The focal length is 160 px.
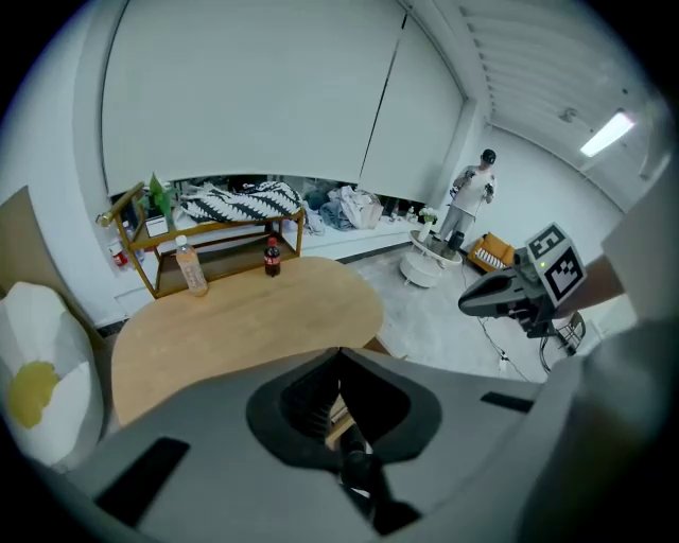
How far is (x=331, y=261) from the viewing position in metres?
0.811

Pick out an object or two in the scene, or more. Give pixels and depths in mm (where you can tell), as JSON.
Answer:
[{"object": "bench", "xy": [245, 319], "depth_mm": 458}, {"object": "dark bottle", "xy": [273, 258], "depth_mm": 571}, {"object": "clear bottle", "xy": [189, 268]}]

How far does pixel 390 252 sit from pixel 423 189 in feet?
3.660

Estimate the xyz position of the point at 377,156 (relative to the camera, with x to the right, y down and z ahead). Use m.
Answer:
(0.359, -1.058, 1.237)

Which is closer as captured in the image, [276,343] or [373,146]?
[276,343]

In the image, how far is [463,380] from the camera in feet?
0.163

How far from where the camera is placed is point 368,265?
5.669ft

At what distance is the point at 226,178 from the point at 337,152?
78.9 cm

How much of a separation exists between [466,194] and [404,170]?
72.1 centimetres

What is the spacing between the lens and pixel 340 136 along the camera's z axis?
937 millimetres

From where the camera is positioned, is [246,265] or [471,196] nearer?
[246,265]

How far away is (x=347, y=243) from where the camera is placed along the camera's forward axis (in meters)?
1.422

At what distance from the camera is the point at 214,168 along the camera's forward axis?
634 millimetres

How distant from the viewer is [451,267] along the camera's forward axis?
2192 mm

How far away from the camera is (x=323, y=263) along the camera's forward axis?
0.780 m

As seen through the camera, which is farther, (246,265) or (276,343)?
(246,265)

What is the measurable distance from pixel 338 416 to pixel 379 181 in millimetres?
1768

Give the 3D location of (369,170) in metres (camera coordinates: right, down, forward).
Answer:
(0.294, -0.939, 1.294)
